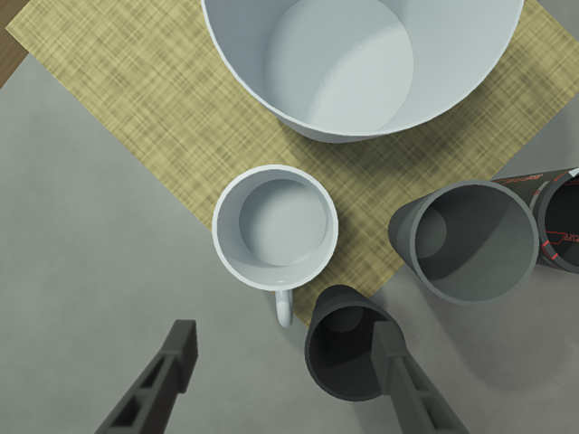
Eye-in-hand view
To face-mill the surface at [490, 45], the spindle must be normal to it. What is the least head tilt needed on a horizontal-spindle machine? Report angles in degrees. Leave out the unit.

6

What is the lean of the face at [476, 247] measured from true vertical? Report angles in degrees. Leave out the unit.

6

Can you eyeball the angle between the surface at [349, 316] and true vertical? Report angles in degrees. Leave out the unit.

90

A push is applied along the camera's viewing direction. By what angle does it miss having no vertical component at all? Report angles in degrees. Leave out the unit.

87

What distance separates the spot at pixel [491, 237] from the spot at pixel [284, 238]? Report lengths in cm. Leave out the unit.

16.5

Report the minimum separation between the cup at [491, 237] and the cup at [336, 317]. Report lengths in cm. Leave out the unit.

3.0

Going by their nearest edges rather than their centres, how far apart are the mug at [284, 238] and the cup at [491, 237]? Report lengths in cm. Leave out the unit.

4.4

